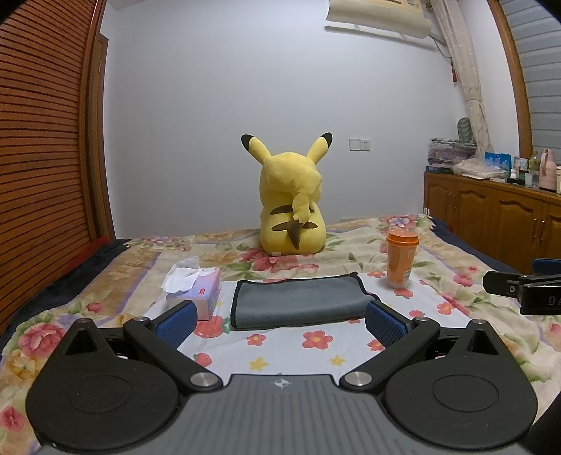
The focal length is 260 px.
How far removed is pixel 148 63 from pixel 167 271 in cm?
172.8

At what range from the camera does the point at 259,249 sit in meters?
0.969

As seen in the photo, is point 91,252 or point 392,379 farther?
point 91,252

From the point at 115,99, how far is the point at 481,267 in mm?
2431

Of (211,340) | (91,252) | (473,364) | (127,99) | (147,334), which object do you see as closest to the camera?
(473,364)

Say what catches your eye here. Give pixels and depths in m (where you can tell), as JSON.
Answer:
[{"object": "grey towel", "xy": [298, 299], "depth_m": 0.547}, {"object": "yellow plush toy", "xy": [291, 210], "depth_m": 0.866}, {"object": "slatted wardrobe", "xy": [45, 156]}, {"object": "white floral cloth", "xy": [291, 345], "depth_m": 0.421}, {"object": "pink tissue box", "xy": [195, 292], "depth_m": 0.495}, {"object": "orange lidded cup", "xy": [400, 260], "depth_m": 0.568}]

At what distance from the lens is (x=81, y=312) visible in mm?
465

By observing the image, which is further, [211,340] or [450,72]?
[450,72]

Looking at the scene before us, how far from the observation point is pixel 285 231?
85.1 cm

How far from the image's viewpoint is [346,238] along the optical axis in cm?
103.0

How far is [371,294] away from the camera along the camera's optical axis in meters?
0.570

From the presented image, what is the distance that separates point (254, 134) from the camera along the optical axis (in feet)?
5.616

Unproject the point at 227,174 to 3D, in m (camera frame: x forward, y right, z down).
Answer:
(1.771, -0.400, -0.480)

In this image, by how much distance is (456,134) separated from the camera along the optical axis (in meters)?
1.781

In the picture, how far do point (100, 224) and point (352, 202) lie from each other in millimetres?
1668

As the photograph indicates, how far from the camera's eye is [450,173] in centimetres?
158.4

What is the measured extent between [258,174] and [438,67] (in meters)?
1.883

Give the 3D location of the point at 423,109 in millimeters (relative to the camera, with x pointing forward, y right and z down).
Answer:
(1723, 1145, -1099)
